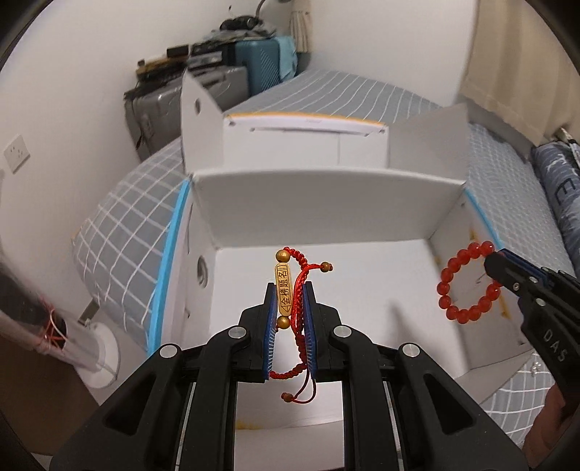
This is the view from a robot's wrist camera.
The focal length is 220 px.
Tell me if the point at column 300, row 407 is farther away than the point at column 369, row 220. (yes/no) no
what depth is the point at column 283, row 388 at
Give it in metres. Leave out the unit. 0.190
From the point at column 137, row 352, how far is the point at column 283, row 388, in metres? Leave out the unit. 0.775
please estimate depth for the point at column 325, row 280
Give it in metres. Leave out the unit. 0.266
What depth does the camera see the point at column 137, row 352 at, in metres? Leave out the unit. 0.626
Depth comparison between the point at column 463, row 171 and the point at column 291, row 92: which is farther? point at column 291, row 92
